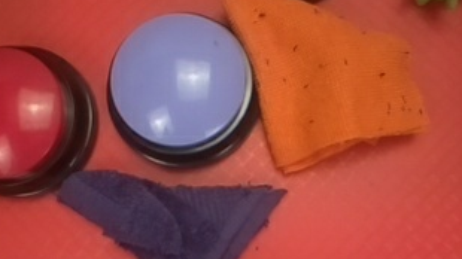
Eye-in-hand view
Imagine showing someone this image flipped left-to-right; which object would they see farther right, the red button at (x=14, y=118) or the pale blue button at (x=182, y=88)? the red button
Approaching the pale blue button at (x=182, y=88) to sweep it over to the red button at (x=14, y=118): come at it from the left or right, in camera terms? right
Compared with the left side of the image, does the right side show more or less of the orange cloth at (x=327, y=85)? more
